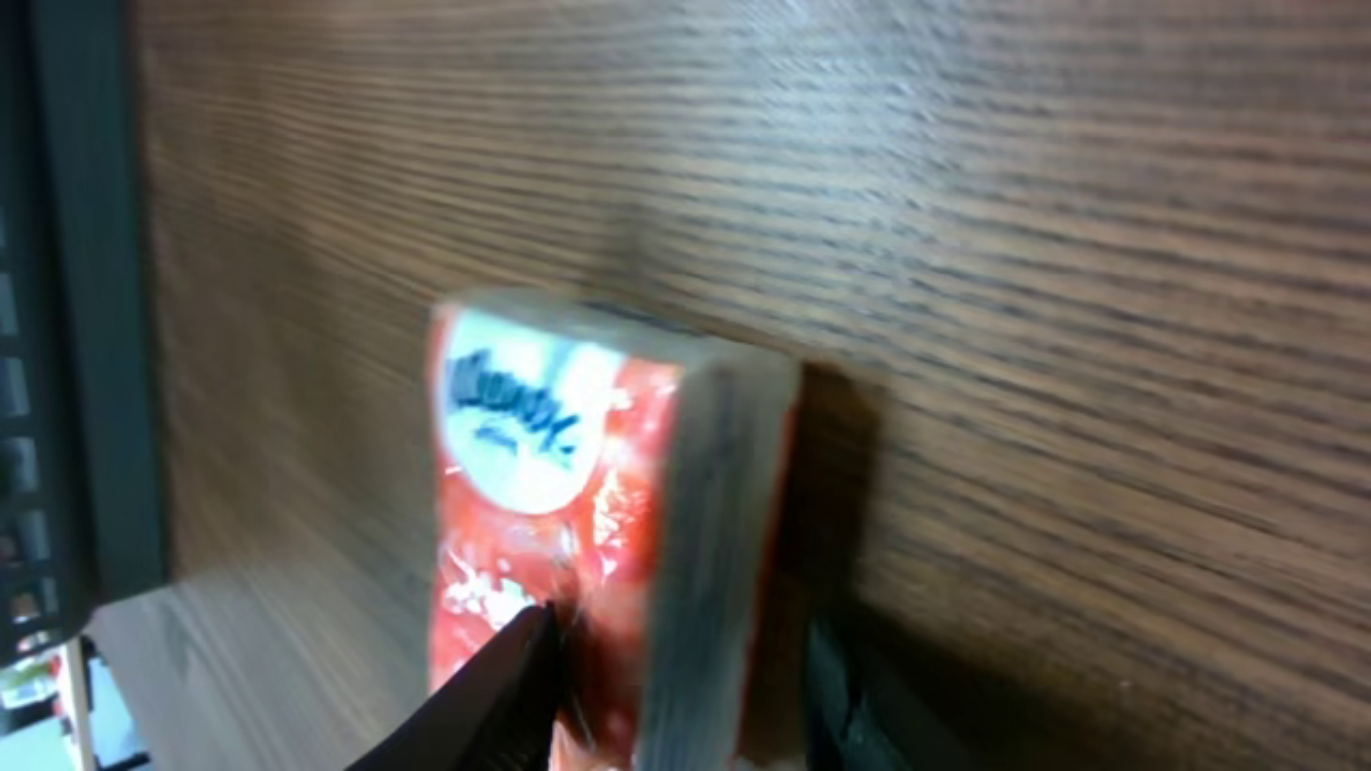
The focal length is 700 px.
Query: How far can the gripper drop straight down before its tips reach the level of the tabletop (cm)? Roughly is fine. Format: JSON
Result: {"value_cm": 2}
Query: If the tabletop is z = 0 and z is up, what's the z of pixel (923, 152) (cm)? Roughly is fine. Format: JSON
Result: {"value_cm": 0}
